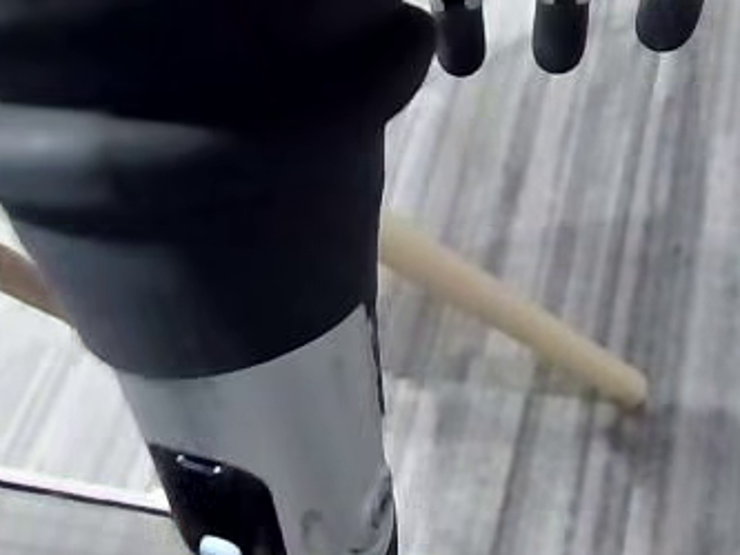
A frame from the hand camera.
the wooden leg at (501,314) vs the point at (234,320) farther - the wooden leg at (501,314)
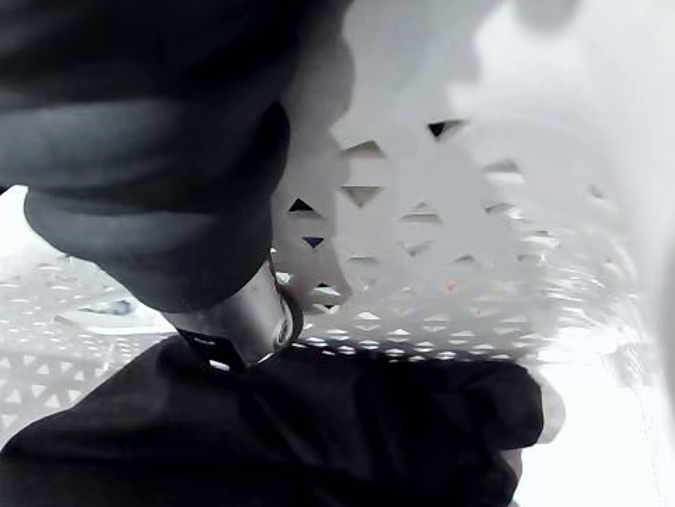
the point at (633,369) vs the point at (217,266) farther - the point at (633,369)
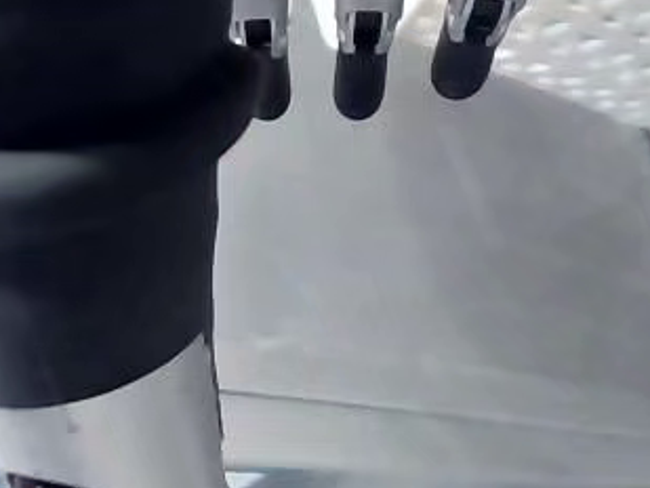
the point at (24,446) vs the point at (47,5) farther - the point at (24,446)
